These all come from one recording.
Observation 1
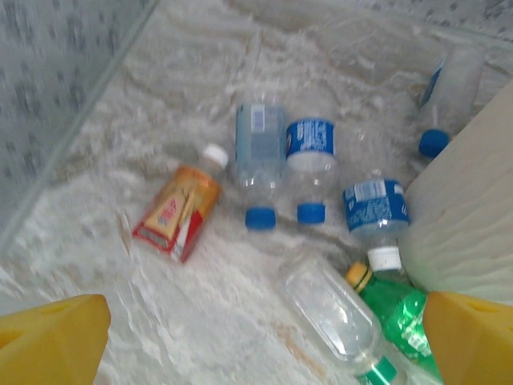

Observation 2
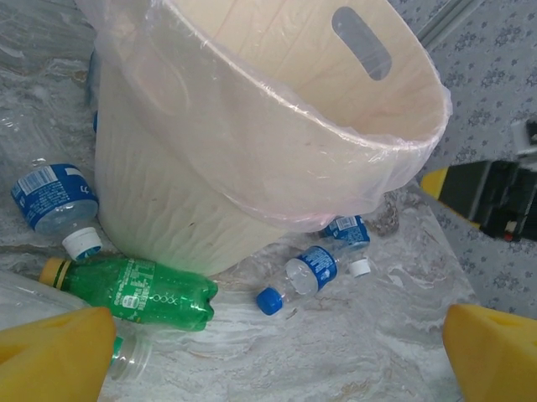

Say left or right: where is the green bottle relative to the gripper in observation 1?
right
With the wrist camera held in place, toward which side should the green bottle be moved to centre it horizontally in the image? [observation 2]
right
